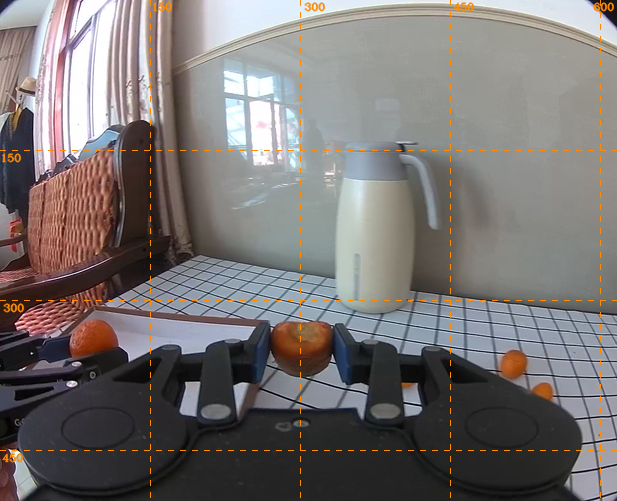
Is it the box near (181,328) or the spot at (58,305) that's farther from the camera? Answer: spot at (58,305)
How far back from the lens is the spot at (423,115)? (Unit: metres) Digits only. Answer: 0.441
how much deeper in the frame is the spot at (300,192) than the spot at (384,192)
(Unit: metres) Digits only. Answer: 0.212
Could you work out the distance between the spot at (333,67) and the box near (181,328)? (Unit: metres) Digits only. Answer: 0.550
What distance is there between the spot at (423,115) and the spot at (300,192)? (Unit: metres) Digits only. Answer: 0.302
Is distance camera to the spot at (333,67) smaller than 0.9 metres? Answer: Yes
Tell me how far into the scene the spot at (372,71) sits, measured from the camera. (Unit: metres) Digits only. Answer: 0.451
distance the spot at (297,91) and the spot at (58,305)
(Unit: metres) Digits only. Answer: 1.117
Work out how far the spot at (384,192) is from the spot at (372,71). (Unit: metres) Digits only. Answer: 0.269
